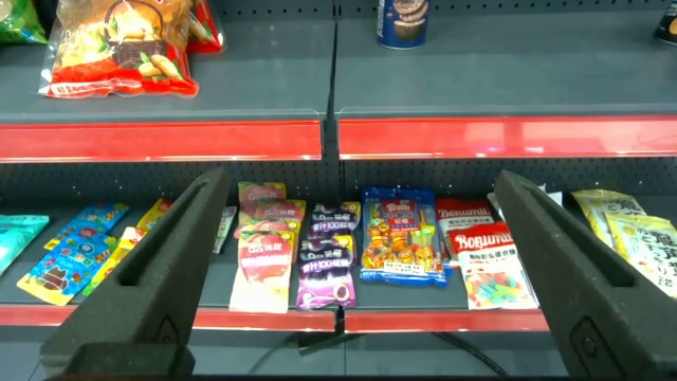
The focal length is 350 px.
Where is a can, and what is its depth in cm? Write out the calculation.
Pixel: (407, 33)
Opposite edges: (378, 24), (426, 24)
Span in pixels = 426 − 378 = 48 px
Real span ≈ 6.2 cm
Distance = focal length × real span ÷ span in pixels = 350 × 6.2 ÷ 48 = 45.2 cm
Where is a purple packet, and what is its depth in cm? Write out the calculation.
Pixel: (325, 254)
Opposite edges: (299, 273), (349, 271)
Span in pixels = √((349 − 299)² + (273 − 271)²) = 50 px
Real span ≈ 9.5 cm
Distance = focal length × real span ÷ span in pixels = 350 × 9.5 ÷ 50 = 66.5 cm
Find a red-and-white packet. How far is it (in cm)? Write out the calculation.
Pixel: (499, 289)
Opposite edges: (481, 224), (504, 308)
Span in pixels = √((504 − 481)² + (308 − 224)²) = 87 px
Real span ≈ 16.5 cm
Distance = focal length × real span ÷ span in pixels = 350 × 16.5 ÷ 87 = 66.4 cm
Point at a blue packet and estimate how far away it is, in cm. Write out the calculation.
Pixel: (403, 259)
Opposite edges: (364, 235), (437, 237)
Span in pixels = √((437 − 364)² + (237 − 235)²) = 73 px
Real span ≈ 14.5 cm
Distance = focal length × real span ÷ span in pixels = 350 × 14.5 ÷ 73 = 69.5 cm
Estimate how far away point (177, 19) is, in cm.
40.4
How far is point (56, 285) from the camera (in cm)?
68.2
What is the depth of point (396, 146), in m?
0.35
